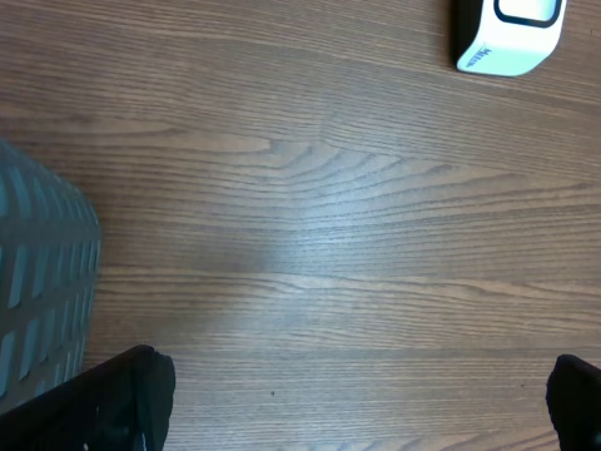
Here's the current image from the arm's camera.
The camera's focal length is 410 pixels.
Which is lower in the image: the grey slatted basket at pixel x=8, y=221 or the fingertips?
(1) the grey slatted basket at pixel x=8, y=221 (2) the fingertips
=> 2
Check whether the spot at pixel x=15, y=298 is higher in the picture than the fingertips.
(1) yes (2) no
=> 1
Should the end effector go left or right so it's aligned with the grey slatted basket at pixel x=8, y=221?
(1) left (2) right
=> 1
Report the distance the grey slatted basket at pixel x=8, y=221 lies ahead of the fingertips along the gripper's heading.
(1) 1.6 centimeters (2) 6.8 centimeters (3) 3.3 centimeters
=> 2
